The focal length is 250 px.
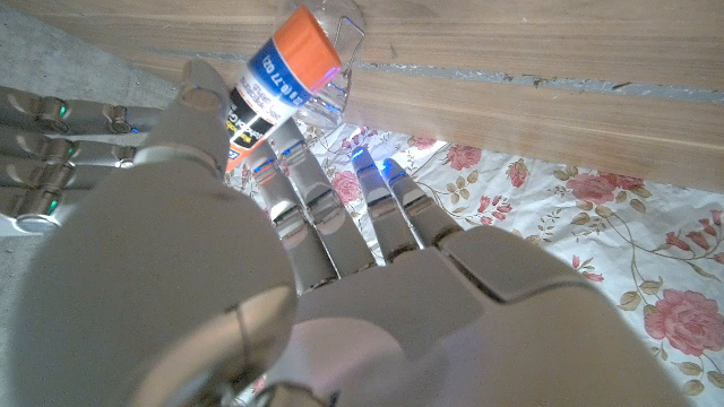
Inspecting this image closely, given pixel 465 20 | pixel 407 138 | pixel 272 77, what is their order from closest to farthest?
pixel 272 77
pixel 465 20
pixel 407 138

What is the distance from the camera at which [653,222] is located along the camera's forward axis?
0.380 metres

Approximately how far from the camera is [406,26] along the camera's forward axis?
0.702 feet

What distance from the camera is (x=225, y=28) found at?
1.027 ft

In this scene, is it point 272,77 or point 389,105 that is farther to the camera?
point 389,105

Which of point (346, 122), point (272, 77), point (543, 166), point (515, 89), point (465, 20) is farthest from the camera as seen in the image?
point (346, 122)

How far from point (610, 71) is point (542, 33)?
2.72 inches

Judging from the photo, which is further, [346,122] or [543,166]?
[346,122]

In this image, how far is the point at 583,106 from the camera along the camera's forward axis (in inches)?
9.95

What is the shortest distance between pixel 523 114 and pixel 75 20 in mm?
748

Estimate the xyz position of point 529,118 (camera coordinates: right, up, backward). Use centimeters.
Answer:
(21.1, 10.2, -30.8)

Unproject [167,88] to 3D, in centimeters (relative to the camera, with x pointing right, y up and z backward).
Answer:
(-53.1, 31.2, -71.3)

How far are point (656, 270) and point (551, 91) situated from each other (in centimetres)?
33.2

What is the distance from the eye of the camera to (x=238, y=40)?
1.097ft

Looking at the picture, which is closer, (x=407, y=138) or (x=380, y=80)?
(x=380, y=80)

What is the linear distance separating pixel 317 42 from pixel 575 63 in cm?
21.7

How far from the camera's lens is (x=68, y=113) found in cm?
15.1

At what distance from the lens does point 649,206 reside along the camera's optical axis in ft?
1.266

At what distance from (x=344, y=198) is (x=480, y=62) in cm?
41.0

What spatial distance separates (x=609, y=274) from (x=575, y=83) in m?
0.315

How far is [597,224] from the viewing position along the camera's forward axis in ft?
1.315

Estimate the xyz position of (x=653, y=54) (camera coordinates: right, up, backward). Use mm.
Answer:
(200, 96, -171)

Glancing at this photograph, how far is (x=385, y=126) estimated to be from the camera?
524 mm
